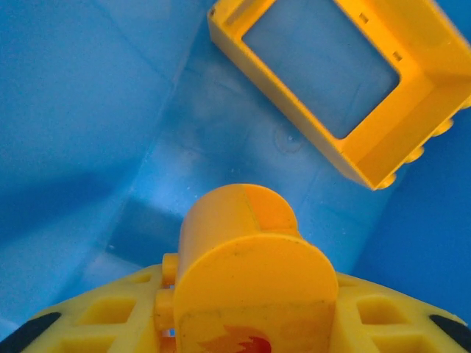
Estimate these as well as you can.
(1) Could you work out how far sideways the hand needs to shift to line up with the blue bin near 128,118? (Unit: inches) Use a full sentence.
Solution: Centering the tool tip on the blue bin near 128,118 calls for a sideways translation of 2.2 inches to the left.
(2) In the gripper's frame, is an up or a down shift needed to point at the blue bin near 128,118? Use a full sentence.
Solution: For pointing at the blue bin near 128,118, the required vertical shift in the end effector's frame is up.
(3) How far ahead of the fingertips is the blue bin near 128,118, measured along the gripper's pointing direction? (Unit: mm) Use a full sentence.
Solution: The approach depth from the fingertips to the blue bin near 128,118 is about 71 millimeters.
